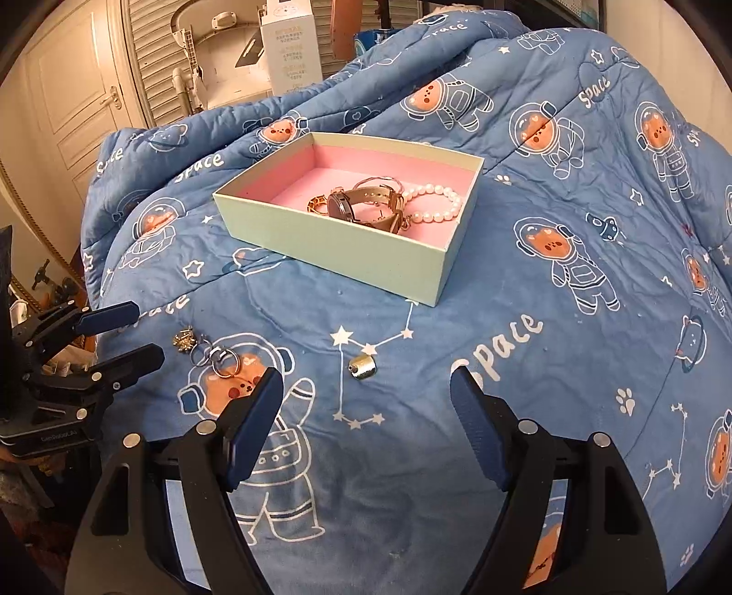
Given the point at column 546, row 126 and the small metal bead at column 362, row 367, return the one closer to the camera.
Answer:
It looks like the small metal bead at column 362, row 367 is nearer.
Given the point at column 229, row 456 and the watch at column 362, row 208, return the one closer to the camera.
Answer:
It looks like the point at column 229, row 456 is nearer.
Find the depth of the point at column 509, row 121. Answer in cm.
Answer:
About 25.9cm from the camera.
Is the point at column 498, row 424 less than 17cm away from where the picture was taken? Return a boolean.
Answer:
true
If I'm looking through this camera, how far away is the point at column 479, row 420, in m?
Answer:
The point at column 479, row 420 sits about 0.081m away.
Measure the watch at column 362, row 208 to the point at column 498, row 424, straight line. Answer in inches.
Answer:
Straight line: 8.8in.
